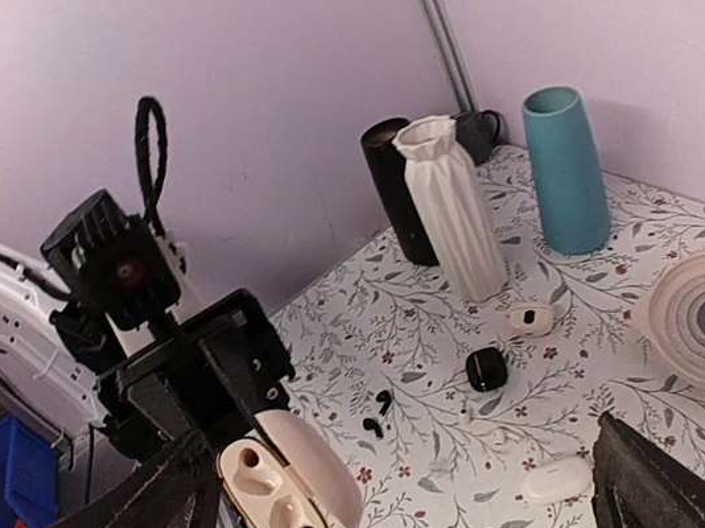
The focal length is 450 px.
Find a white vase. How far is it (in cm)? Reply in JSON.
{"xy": [441, 181], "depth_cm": 47.7}
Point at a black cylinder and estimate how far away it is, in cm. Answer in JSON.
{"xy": [386, 163], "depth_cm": 57.3}
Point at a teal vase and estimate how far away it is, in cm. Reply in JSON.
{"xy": [561, 145], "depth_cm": 47.9}
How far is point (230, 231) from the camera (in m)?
0.703
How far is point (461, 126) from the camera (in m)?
0.811
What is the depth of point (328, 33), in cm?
69.0
